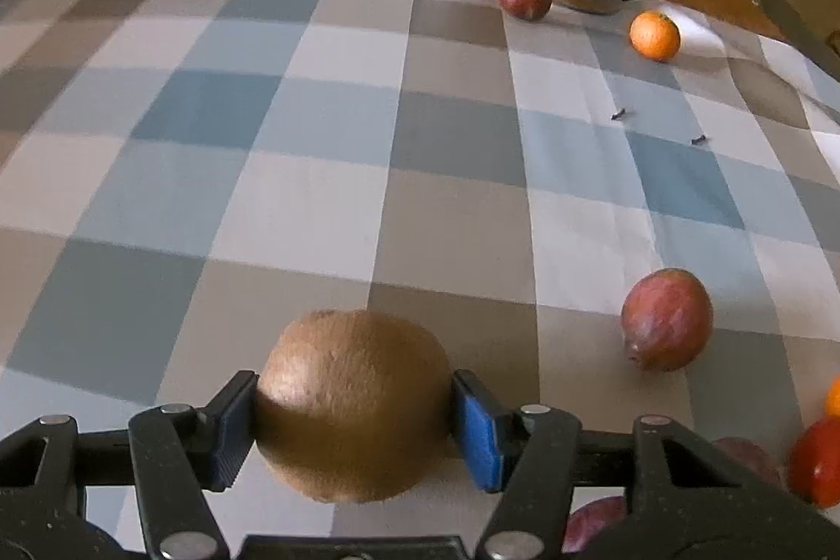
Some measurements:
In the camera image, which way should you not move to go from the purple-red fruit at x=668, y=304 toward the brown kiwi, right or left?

right

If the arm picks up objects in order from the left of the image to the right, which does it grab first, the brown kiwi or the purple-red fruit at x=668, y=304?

the brown kiwi

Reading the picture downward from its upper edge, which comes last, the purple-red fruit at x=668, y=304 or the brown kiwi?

the brown kiwi

